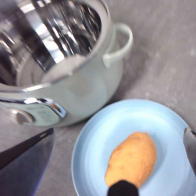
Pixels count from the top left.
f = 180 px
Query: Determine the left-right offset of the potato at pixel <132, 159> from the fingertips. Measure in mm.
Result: right 18 mm
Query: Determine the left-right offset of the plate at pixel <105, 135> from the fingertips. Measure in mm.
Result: left 27 mm
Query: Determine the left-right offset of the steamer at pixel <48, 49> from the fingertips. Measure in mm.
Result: left 154 mm
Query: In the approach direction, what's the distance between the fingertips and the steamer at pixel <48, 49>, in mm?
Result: 292 mm
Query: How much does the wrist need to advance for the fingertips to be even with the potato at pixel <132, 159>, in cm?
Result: 8.9 cm
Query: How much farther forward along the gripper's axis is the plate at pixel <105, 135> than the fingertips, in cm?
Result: 17.1 cm
